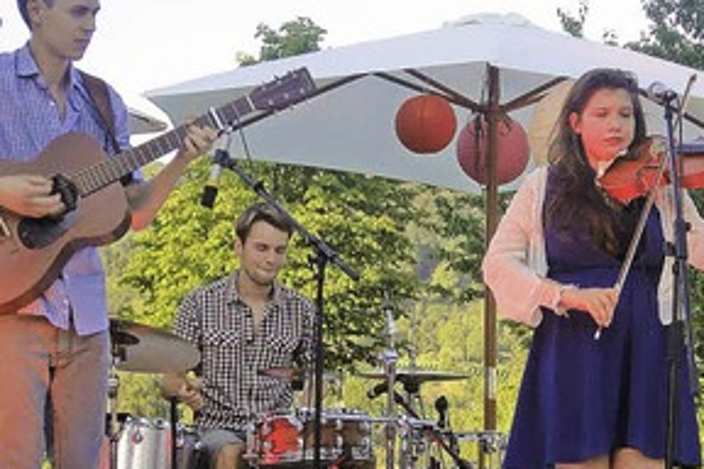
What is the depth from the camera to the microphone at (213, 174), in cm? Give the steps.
Edges: (221, 148), (206, 208)
Real size parallel to the image plane ≈ 17.5 cm
Size in the image = √((221 - 206)² + (208 - 148)²) = 62 px
Focal length ≈ 1580 px
Depth = focal length × real size / size in the image = 1580 × 17.5 / 62 = 446.0 cm
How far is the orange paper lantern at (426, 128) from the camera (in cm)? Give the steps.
Edges: (393, 124), (458, 124)
Real size parallel to the image plane ≈ 31.6 cm
Size in the image = 458 - 393 = 65 px
Depth = focal length × real size / size in the image = 1580 × 31.6 / 65 = 768.1 cm
